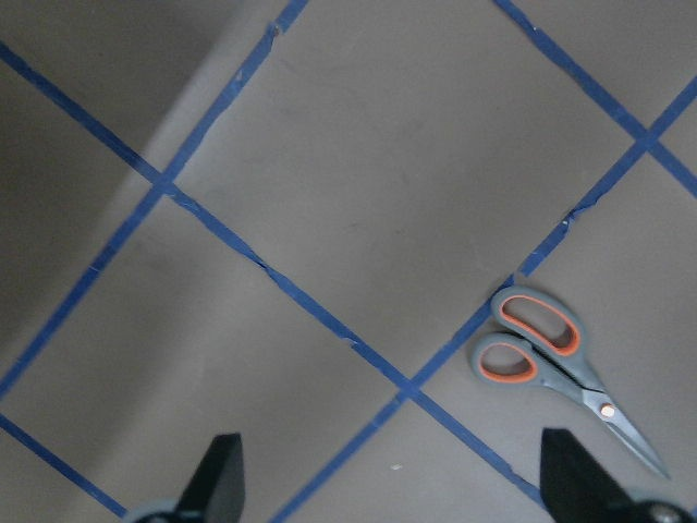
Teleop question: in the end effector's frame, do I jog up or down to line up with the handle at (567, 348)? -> down
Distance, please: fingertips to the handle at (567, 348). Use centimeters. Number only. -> 25.2
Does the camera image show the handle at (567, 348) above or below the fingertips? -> above
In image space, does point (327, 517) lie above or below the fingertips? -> below
